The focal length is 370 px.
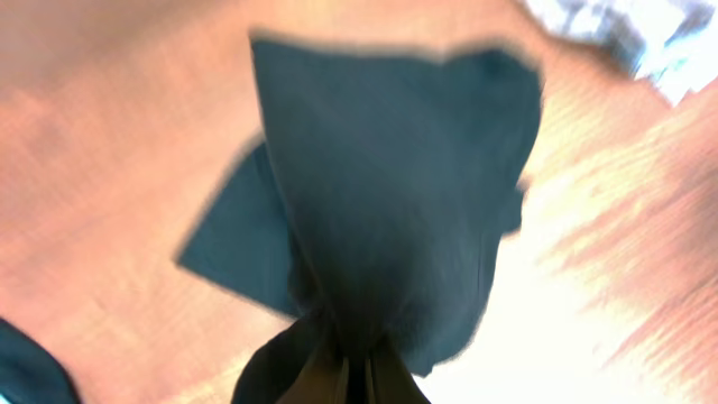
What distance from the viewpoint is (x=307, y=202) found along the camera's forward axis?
380mm

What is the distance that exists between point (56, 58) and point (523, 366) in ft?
1.916

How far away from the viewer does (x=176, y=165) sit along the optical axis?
0.396 m

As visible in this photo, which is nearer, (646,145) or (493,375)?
(493,375)

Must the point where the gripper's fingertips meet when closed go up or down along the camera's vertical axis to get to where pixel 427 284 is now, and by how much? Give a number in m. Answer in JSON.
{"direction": "down", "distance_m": 0.050}

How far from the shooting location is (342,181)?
1.253 feet

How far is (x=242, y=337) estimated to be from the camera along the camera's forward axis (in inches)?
14.55

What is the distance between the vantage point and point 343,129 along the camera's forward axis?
0.389 meters

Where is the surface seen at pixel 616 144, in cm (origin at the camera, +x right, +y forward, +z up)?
(28.4, 40.0, 6.5)

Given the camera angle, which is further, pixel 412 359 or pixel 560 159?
pixel 560 159

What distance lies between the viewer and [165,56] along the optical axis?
0.415 m

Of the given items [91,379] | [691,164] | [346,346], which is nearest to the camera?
[346,346]

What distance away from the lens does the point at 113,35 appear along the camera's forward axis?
0.395 metres

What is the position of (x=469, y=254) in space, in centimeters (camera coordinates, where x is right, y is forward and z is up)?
(11.3, 37.9, -5.3)

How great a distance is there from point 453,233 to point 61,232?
0.416m

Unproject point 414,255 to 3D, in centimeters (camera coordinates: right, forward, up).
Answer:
(5.5, 37.3, -5.3)

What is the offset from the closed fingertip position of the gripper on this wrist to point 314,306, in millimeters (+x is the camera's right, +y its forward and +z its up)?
(-45, 274, -71)

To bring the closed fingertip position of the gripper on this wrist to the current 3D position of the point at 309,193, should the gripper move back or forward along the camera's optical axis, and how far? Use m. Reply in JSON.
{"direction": "forward", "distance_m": 0.286}

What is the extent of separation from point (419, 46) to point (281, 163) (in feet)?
0.678

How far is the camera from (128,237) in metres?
0.384

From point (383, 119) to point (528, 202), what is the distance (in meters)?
0.181

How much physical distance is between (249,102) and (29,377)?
1.130ft

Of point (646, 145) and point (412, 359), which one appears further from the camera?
point (646, 145)

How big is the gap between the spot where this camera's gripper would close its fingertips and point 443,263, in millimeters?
294

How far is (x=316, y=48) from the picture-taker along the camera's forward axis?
41.5 cm

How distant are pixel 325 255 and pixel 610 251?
0.301m

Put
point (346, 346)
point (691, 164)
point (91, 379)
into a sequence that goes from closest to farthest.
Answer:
point (346, 346) → point (91, 379) → point (691, 164)
